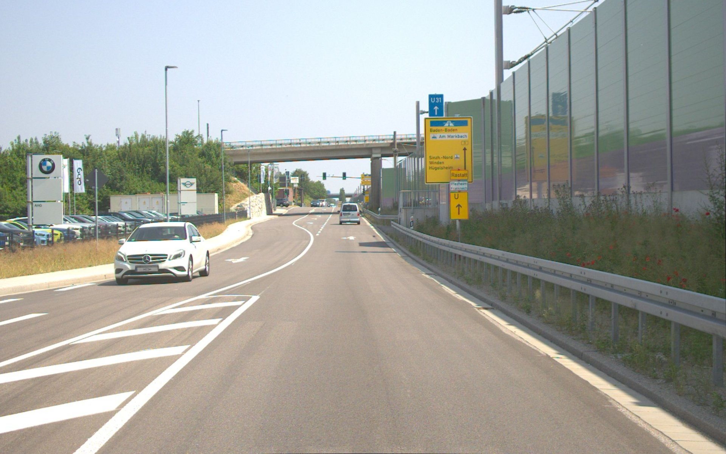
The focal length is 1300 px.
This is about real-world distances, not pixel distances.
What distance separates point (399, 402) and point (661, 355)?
12.6 feet

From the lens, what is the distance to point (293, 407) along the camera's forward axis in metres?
9.89

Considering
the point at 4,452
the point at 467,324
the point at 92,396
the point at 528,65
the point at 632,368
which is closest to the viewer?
the point at 4,452

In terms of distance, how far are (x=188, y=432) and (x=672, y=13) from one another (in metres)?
18.6

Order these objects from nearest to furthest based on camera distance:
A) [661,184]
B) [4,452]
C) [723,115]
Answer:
[4,452], [723,115], [661,184]

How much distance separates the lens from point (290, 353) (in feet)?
45.4

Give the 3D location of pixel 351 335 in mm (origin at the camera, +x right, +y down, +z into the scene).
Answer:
(-120, 1389, 16115)

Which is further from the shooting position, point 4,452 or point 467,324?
point 467,324

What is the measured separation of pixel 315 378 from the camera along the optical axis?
11686 millimetres

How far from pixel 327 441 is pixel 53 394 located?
3165 millimetres

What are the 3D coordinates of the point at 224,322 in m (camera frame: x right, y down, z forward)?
(-1.86, 1.36, 17.68)

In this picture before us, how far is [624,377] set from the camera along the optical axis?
462 inches

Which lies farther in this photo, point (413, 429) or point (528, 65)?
point (528, 65)

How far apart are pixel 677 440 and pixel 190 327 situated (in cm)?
947

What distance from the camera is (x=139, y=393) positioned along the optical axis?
34.8 feet

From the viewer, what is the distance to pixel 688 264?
1716cm

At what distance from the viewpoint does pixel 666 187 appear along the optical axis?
23.8 meters

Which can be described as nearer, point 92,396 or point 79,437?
point 79,437

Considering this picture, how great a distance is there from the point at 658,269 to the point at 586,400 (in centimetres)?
799

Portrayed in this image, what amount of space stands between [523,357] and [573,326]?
9.37 feet

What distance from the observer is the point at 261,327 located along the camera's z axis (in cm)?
1712

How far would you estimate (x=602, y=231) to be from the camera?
83.0 ft

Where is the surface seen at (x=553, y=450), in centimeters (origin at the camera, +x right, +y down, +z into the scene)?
(122, 143, 818)
